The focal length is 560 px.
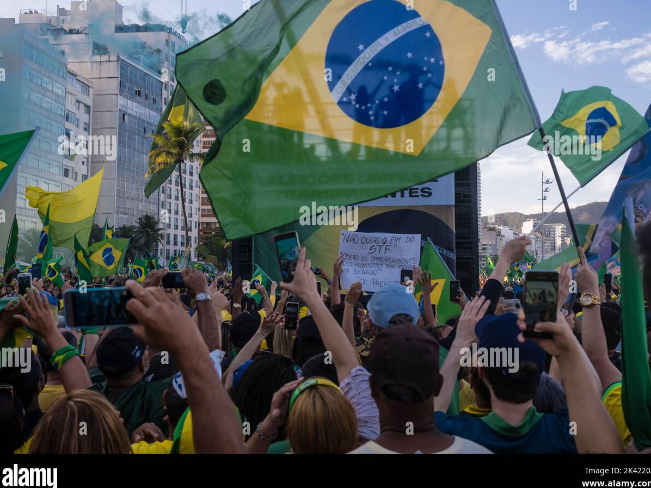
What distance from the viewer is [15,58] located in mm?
64262

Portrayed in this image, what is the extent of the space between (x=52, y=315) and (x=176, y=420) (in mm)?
861

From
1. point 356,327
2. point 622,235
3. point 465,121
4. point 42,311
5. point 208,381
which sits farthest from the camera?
point 356,327

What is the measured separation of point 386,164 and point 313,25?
1.44 metres

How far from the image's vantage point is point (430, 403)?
2136 millimetres

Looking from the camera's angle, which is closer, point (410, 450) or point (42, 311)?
point (410, 450)

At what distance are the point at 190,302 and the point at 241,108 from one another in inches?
201

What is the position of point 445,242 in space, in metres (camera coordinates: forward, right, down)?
(16.01, 3.44, -0.03)

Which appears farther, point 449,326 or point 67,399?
point 449,326

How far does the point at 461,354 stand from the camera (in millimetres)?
3090

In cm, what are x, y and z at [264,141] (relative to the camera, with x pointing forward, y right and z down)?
(493, -53, -91)

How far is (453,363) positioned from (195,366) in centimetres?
171

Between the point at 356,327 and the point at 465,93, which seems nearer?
the point at 465,93

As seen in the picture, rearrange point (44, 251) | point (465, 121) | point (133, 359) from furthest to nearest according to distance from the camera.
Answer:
1. point (44, 251)
2. point (465, 121)
3. point (133, 359)

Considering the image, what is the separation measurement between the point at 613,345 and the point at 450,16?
121 inches

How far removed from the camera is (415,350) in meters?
2.09

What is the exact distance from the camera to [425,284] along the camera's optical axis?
550cm

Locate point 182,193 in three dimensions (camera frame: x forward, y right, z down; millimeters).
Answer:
(36075, -9235, -3259)

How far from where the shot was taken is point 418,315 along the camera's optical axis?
12.6 ft

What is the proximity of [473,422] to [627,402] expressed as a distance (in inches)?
25.1

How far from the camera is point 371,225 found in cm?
1669

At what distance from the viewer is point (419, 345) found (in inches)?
82.9

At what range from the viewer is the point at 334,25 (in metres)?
5.05
